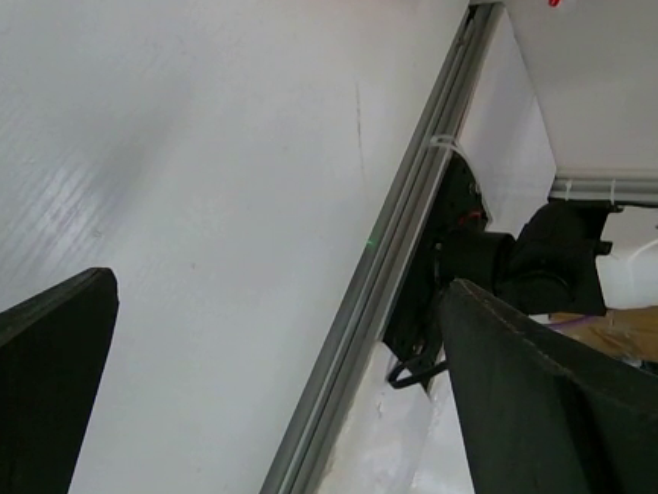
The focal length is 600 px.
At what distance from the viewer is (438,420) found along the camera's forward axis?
58.5cm

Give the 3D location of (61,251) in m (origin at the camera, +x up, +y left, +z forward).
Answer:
(-0.002, 0.117, 0.256)

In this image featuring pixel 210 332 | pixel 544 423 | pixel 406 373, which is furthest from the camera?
pixel 406 373

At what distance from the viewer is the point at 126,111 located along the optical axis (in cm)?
27.6

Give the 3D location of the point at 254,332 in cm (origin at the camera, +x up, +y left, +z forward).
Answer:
(-5.1, 4.6, 36.4)

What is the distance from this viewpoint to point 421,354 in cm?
52.4

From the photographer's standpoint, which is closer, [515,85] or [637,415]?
[637,415]

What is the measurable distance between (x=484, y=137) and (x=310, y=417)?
1.118ft

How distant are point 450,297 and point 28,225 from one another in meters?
0.185

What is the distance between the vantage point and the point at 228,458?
355mm

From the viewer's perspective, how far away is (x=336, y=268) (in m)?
0.431

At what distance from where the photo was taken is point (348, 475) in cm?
45.6

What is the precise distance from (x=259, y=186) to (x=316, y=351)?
0.130m

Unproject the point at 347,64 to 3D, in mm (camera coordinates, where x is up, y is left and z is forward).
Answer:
(130, -13, 420)

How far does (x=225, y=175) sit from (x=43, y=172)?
0.108 metres

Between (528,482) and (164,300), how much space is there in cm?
24.0

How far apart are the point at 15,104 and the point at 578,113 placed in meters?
0.660

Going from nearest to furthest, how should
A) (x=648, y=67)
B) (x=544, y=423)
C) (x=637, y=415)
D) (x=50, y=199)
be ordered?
(x=637, y=415) < (x=544, y=423) < (x=50, y=199) < (x=648, y=67)

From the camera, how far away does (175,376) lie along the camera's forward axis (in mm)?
316

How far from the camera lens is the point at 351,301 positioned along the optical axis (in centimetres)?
45.4

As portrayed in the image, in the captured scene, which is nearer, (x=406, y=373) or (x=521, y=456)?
(x=521, y=456)

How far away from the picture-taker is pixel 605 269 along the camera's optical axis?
427 mm
